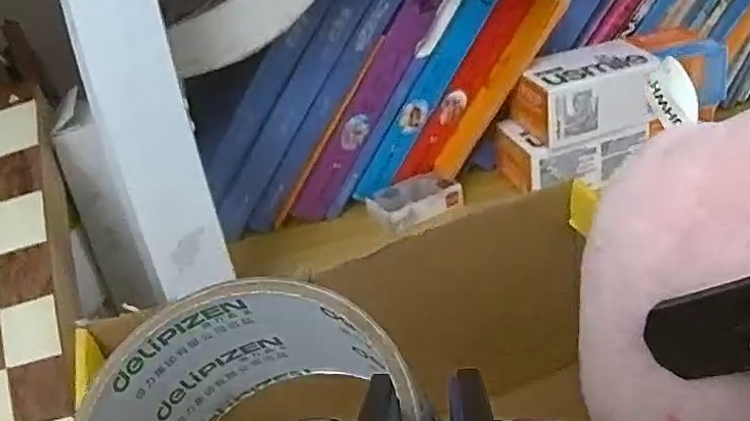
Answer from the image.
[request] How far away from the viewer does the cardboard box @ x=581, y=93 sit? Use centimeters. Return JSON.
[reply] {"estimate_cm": 45.1}
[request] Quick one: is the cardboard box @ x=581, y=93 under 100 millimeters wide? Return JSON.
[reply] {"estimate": true}
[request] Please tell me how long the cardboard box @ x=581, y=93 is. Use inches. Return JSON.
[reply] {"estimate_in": 3.6}
